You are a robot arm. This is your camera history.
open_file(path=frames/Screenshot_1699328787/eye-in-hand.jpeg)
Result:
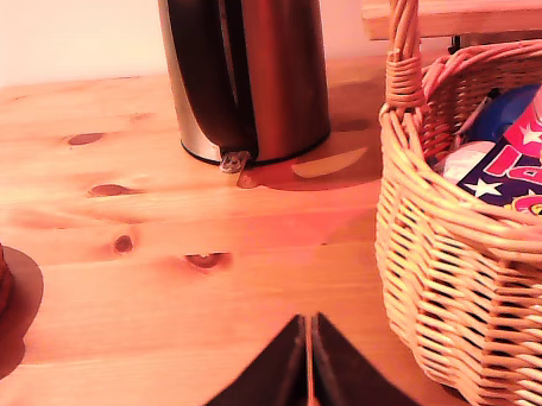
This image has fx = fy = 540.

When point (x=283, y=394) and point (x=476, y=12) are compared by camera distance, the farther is point (x=476, y=12).
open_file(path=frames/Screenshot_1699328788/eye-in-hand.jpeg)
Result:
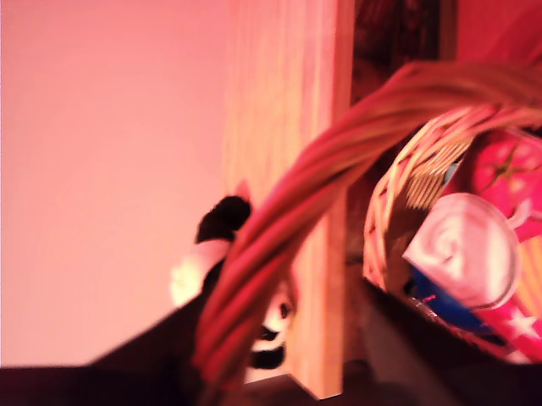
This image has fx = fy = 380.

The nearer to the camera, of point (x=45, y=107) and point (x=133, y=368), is point (x=133, y=368).
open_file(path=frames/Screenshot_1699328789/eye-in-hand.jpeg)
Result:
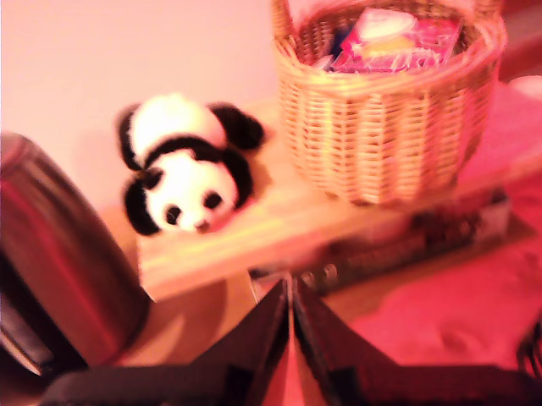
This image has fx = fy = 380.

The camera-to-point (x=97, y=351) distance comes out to 0.354 metres.
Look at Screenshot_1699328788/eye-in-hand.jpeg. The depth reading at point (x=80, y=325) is 0.492 metres.
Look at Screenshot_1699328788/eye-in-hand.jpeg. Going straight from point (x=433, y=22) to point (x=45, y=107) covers 0.484 metres.
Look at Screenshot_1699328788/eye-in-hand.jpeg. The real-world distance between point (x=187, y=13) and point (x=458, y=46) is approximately 0.456 metres.
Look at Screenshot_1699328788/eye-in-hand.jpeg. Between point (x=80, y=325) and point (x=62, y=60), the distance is 0.362 metres.
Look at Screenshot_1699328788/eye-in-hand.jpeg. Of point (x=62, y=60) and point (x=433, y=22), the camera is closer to point (x=433, y=22).
